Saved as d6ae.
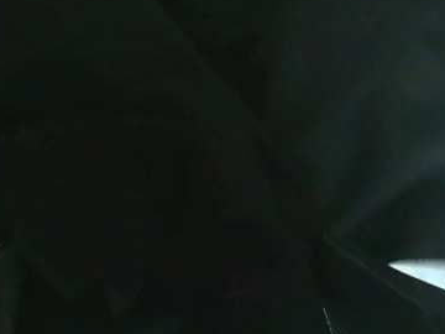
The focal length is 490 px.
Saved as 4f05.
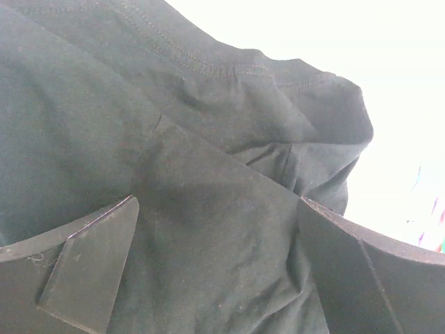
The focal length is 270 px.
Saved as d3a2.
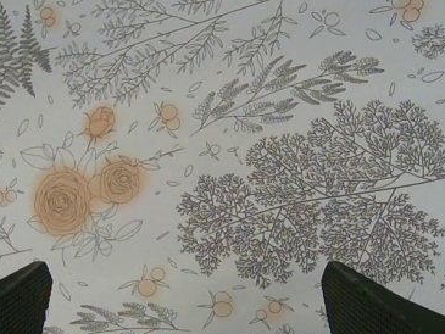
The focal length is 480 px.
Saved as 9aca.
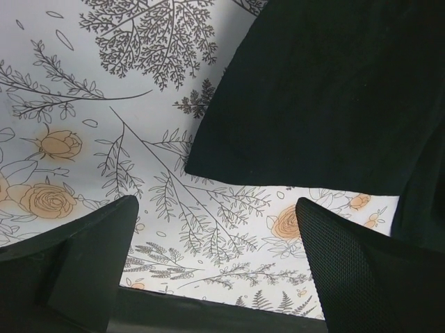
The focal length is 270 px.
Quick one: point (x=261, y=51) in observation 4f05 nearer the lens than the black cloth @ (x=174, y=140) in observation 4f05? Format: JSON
{"answer": false}

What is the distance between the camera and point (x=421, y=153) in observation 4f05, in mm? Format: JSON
{"answer_mm": 377}

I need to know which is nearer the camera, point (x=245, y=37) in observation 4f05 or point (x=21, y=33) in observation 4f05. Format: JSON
{"answer": "point (x=21, y=33) in observation 4f05"}

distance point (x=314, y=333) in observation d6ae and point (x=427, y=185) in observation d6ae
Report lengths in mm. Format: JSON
{"answer_mm": 66}

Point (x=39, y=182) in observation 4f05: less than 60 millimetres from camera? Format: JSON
{"answer": false}

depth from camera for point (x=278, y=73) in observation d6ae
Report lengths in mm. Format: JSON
{"answer_mm": 144}

